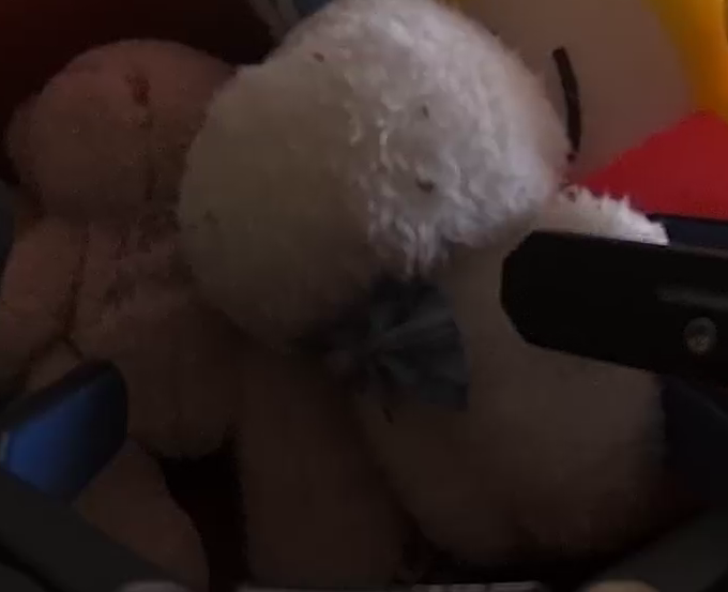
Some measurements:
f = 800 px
I'm wondering how far pixel (601, 40) is from pixel (612, 187). Answer in m. Number only.
=> 0.031
What distance separates pixel (571, 263) from pixel (72, 56), in m? Number only.
=> 0.161
depth from camera for pixel (372, 574)
Answer in m. Number only.
=> 0.164
what is distance of pixel (72, 56) to the camera
Answer in m. Number only.
=> 0.208
What's the depth of pixel (601, 40) in this frame, in m? Number only.
=> 0.156
I'm checking: pixel (612, 187) further than 0.1m from the camera? Reply YES or NO.
=> YES
For this image, determine the depth of pixel (571, 263). Answer in m. Number only.
=> 0.111
